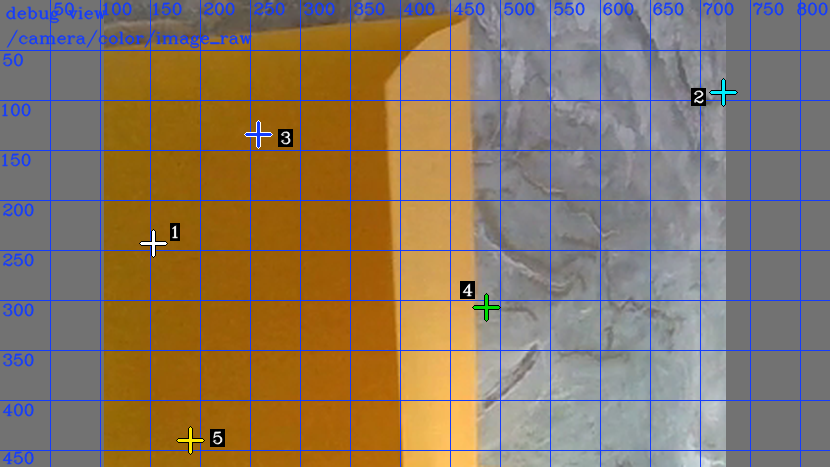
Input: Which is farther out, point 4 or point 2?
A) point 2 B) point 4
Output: A) point 2
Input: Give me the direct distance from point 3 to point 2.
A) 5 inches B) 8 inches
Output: B) 8 inches
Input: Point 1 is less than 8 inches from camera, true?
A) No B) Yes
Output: B) Yes
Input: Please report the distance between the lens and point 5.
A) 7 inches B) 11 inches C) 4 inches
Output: C) 4 inches
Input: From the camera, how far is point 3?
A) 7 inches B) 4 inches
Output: B) 4 inches
